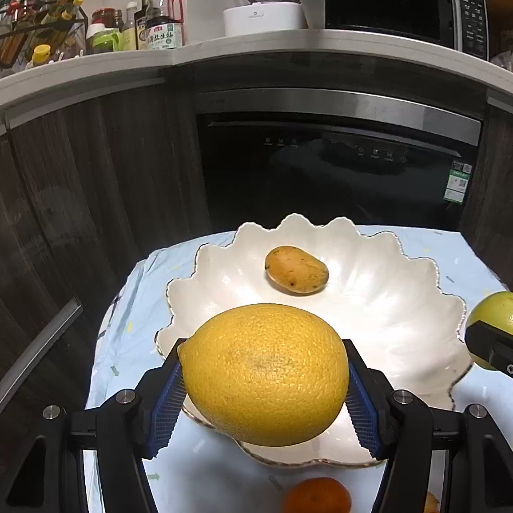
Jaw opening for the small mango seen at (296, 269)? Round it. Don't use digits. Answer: Five centimetres
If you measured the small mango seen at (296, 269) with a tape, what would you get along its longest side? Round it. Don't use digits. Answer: Eight centimetres
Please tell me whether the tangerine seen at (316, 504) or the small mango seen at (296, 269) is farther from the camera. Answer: The small mango
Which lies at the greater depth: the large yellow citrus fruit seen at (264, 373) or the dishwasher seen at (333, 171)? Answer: The dishwasher
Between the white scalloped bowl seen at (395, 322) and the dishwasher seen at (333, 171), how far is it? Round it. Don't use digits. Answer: Thirty-four centimetres
